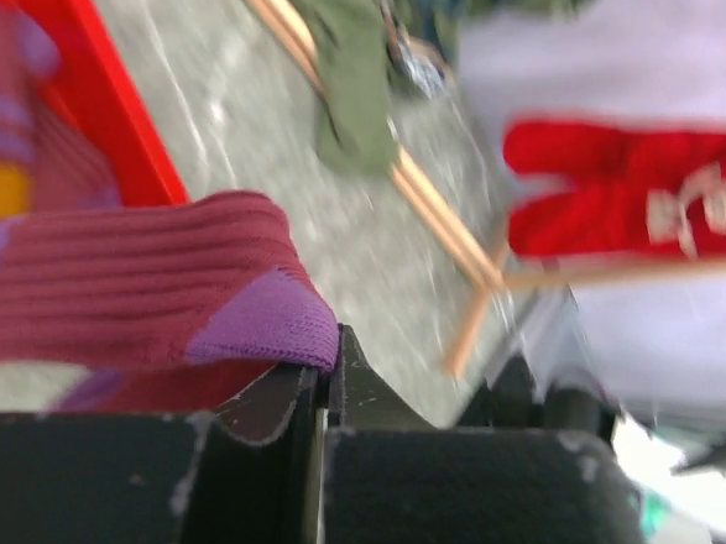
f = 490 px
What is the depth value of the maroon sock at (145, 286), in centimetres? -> 13.1 centimetres.
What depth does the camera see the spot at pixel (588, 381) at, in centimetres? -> 83.4 centimetres.
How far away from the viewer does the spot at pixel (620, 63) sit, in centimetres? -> 56.6 centimetres.
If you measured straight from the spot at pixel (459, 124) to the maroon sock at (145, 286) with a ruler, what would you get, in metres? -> 0.599 metres.
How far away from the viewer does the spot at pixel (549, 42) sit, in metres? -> 0.589 metres.
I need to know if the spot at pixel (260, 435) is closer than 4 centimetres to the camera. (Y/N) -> N.
